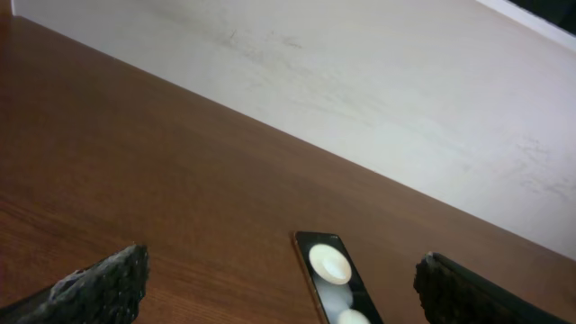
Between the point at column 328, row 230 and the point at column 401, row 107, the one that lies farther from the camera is the point at column 401, row 107.
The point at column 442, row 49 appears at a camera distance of 0.529m.
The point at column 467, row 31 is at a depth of 0.512m.
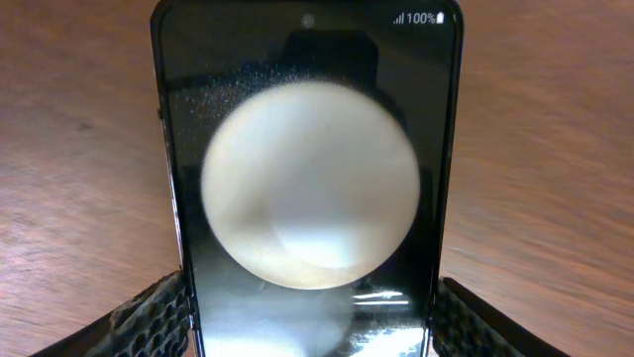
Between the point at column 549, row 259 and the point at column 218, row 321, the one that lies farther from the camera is the point at column 549, row 259.
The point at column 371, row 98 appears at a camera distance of 0.077m.
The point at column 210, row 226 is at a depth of 0.086m.
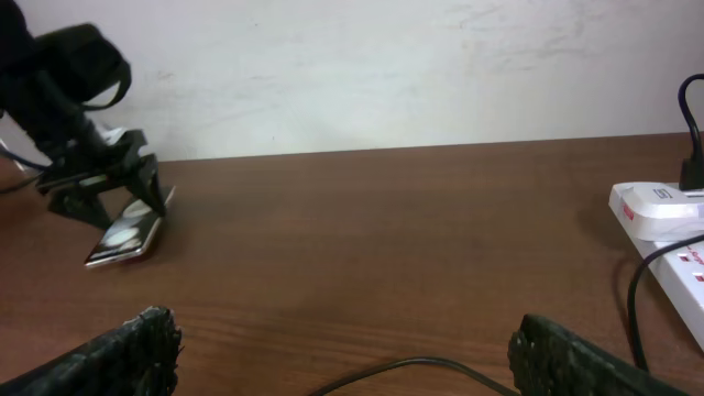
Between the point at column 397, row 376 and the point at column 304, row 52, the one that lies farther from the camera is the point at column 304, row 52.
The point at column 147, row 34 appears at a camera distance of 0.626m.
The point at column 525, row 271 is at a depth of 0.330m.
